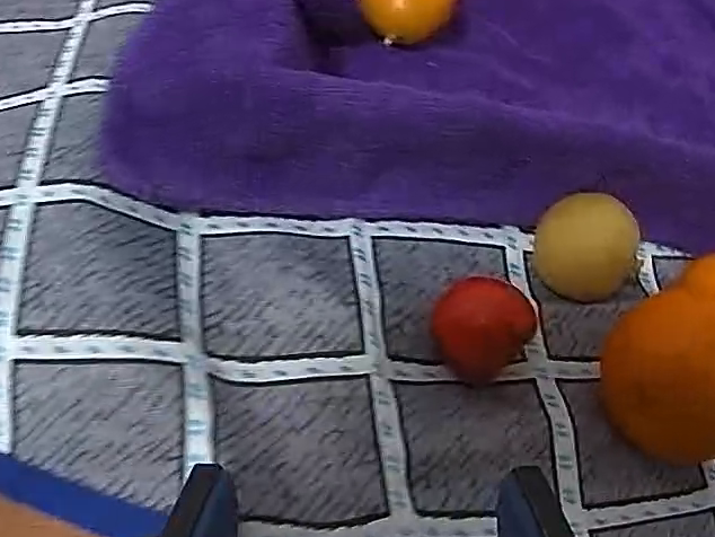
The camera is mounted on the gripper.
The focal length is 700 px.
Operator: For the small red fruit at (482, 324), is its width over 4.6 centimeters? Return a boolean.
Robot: false
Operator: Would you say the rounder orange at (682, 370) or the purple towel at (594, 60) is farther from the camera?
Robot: the purple towel
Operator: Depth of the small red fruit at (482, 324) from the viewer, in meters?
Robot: about 0.147 meters
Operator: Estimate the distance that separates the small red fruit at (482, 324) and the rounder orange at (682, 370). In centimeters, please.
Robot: about 4.5 centimeters
